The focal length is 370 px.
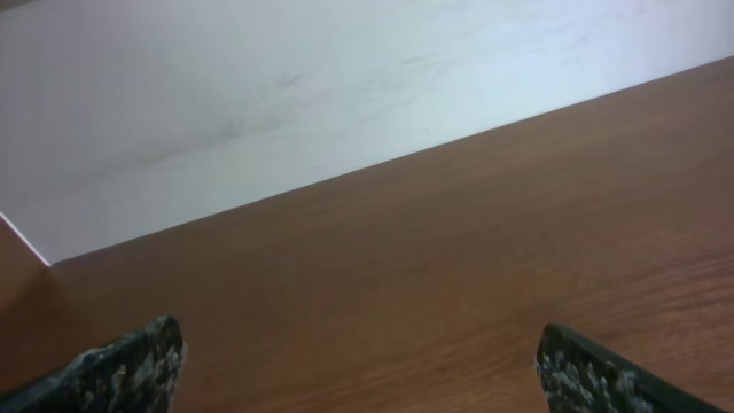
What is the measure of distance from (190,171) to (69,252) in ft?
0.927

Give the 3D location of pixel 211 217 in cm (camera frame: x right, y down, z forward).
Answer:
(-26.8, 1.8, 63.8)

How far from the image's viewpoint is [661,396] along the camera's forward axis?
6.1cm

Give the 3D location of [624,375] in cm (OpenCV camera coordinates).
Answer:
(4.7, 3.1, 6.8)

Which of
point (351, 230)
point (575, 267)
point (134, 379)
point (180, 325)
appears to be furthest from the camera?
point (351, 230)

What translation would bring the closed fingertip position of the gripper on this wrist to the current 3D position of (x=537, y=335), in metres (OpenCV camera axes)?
(0.126, 0.061, 0.178)

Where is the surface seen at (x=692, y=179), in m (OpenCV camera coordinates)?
(0.325, -0.028, 0.369)

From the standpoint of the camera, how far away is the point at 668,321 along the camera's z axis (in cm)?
25.4

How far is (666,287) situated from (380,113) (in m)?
0.435

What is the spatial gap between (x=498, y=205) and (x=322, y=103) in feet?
1.026

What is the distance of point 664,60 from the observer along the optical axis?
1.985 ft

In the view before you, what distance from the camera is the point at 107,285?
53.5 centimetres

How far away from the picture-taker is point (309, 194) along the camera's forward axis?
1.977 feet

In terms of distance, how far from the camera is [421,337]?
0.302m

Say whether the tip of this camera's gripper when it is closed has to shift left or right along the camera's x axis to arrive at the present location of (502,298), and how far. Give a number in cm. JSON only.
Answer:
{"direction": "right", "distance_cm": 11.4}

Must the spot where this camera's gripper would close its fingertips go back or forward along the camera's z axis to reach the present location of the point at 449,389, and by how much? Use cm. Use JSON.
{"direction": "forward", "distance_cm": 16.3}

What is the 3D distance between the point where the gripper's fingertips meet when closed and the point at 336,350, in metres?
0.238

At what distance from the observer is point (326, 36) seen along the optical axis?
0.535 m

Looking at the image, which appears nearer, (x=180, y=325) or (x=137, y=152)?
(x=180, y=325)

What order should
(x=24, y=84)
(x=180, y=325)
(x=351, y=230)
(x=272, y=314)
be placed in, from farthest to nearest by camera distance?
1. (x=24, y=84)
2. (x=351, y=230)
3. (x=180, y=325)
4. (x=272, y=314)

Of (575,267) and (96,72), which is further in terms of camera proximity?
(96,72)

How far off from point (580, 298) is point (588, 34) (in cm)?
47.6

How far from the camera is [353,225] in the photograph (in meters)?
0.481

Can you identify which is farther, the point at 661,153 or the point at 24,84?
the point at 24,84

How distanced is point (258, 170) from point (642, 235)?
0.525m

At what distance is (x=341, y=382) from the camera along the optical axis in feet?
0.943

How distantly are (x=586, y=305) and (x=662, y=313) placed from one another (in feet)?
0.152
